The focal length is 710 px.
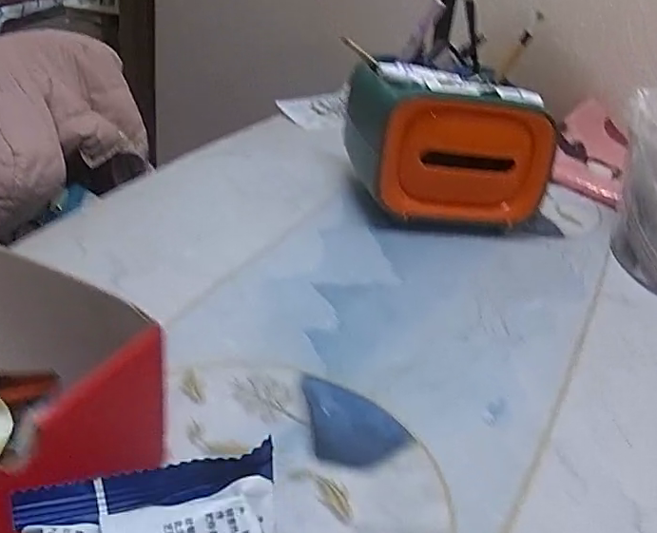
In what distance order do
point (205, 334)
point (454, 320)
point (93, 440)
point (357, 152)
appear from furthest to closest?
point (357, 152)
point (454, 320)
point (205, 334)
point (93, 440)

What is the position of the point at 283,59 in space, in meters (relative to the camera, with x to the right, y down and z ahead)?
(-0.069, -0.387, 1.279)

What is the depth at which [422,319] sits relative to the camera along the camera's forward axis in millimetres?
590

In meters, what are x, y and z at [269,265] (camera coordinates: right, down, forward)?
(-0.052, -0.001, 0.629)

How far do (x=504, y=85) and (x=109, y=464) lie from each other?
591 mm

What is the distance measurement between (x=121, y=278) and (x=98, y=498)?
0.464m

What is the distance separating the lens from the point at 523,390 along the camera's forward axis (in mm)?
532

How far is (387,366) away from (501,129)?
0.287 meters

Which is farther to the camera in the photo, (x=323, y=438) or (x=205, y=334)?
(x=205, y=334)

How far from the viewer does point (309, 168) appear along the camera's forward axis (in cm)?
82.0

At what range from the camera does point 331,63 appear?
1.238 m

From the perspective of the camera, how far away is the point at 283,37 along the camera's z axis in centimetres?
125.7

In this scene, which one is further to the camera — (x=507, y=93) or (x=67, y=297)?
(x=507, y=93)

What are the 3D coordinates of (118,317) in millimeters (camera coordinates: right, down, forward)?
(-115, 27, 376)

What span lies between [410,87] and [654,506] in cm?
41.7

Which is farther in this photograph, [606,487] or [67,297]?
[606,487]

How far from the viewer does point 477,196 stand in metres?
0.713

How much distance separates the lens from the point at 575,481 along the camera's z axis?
45.7cm

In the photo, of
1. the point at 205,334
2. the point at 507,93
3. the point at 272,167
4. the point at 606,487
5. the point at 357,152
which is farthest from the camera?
the point at 272,167

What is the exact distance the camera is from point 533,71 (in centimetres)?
108.0

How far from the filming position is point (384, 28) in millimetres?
1163

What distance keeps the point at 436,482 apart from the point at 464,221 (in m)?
0.340

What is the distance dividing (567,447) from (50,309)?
367 millimetres
